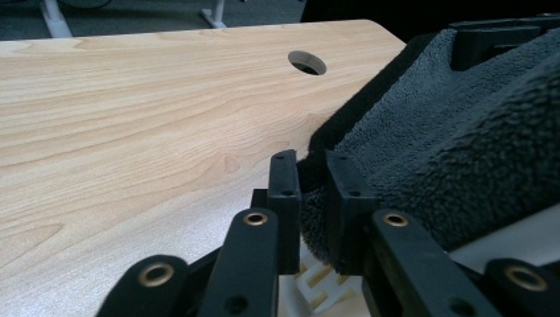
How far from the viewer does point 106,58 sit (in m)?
0.246

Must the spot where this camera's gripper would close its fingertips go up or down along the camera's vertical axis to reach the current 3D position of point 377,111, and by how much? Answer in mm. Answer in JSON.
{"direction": "up", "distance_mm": 29}

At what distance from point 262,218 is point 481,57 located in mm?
177

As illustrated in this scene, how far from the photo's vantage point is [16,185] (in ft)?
0.520

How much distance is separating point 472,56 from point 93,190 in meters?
0.240

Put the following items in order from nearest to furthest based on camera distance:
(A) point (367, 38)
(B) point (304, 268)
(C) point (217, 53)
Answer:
(B) point (304, 268), (C) point (217, 53), (A) point (367, 38)

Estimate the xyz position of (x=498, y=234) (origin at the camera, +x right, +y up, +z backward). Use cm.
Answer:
(5.8, -2.0, -7.6)

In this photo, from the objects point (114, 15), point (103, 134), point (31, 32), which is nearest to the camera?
point (103, 134)

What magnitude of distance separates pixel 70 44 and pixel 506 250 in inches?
12.50

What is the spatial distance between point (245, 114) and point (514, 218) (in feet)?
0.685

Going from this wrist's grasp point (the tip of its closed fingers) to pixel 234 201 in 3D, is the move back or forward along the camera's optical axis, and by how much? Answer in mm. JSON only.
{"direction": "forward", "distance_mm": 80}

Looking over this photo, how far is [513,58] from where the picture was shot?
5.40 inches

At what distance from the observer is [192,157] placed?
0.678 ft

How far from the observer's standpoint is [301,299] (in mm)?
143

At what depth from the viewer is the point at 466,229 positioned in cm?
8.1

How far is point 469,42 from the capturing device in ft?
0.553

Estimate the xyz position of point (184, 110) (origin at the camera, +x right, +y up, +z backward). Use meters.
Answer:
(-0.079, 0.040, -0.234)

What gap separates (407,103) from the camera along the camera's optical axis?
0.470ft

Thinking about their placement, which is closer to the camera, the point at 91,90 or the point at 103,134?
the point at 103,134

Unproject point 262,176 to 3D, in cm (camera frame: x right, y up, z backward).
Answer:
(-1.4, -1.3, -21.5)

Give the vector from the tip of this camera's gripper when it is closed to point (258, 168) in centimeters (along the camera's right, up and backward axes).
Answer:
(-2.6, 0.0, -10.5)

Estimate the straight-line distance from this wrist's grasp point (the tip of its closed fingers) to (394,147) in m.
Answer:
0.042

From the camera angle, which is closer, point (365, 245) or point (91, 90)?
point (365, 245)

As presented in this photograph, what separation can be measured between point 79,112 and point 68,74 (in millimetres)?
44

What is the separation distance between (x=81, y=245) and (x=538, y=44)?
250mm

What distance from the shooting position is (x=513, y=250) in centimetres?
7.5

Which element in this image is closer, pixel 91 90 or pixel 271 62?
pixel 91 90
